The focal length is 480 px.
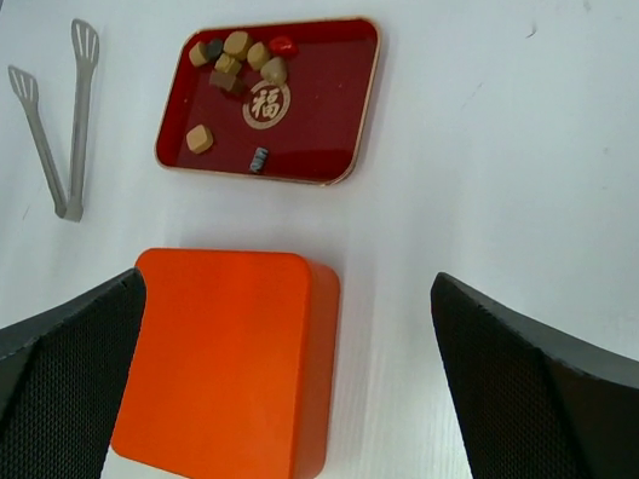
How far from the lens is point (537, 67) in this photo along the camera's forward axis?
38.7 centimetres

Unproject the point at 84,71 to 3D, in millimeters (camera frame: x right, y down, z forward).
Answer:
(-313, -223, 606)

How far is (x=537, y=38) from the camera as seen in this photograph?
1.283 feet

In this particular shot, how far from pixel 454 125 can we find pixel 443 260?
116 millimetres

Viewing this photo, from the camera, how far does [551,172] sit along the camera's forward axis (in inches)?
14.48

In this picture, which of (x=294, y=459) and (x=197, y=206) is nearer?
(x=294, y=459)

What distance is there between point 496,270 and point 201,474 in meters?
0.28

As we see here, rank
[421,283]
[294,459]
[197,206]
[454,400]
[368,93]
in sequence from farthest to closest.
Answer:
[197,206] > [368,93] > [421,283] > [294,459] > [454,400]

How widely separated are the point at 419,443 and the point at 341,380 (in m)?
0.08

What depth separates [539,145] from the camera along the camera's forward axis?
0.38m

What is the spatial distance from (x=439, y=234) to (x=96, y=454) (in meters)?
0.32

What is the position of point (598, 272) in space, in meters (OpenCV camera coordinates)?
(0.197, 0.023, 0.343)

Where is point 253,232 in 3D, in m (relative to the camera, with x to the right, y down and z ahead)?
(-0.065, -0.007, 0.463)

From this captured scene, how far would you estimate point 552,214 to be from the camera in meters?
0.36

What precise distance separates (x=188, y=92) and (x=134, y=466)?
0.40 metres

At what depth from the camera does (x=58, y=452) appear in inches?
3.76

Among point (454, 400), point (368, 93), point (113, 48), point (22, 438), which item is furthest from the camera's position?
point (113, 48)

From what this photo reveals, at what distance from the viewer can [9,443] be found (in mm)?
79

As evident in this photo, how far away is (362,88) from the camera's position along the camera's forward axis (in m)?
0.44

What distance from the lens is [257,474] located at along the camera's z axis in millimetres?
345

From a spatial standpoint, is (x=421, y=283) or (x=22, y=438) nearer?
(x=22, y=438)

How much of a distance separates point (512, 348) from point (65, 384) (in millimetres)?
93

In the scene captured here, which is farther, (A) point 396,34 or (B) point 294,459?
(A) point 396,34
